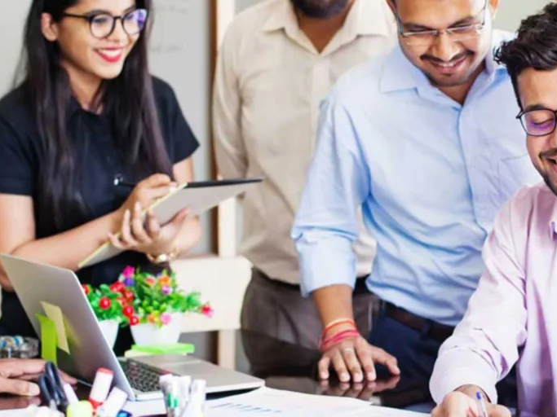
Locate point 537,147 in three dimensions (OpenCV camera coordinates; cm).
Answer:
(45, -11, 198)

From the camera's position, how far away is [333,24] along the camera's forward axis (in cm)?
344

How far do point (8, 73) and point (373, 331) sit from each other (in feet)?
6.87

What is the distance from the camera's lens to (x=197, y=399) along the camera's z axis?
4.83 feet

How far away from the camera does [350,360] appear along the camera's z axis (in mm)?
2289

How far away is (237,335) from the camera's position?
280 centimetres

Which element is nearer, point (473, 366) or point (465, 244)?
point (473, 366)

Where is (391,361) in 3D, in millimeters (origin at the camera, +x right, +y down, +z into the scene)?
(229, 308, 2315)

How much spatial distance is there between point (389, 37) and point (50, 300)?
1649 mm

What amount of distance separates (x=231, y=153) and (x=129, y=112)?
0.94 m

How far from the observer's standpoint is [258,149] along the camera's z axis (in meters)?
3.60

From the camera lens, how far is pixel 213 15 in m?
4.53

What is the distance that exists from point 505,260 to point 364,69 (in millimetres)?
702

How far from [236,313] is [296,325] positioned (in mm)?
1394

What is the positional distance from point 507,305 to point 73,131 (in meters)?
1.22

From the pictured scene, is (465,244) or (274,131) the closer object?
(465,244)

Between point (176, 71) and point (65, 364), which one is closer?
point (65, 364)

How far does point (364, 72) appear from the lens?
266 cm

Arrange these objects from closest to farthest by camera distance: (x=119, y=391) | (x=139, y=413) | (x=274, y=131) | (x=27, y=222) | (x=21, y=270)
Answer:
(x=119, y=391) → (x=139, y=413) → (x=21, y=270) → (x=27, y=222) → (x=274, y=131)

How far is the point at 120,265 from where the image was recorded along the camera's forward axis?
2.81m

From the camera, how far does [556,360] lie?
6.70 feet

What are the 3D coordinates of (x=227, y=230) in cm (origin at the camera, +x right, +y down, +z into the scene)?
(-21, 9, 468)

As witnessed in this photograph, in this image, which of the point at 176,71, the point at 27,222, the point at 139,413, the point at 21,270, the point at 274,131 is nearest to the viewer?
the point at 139,413
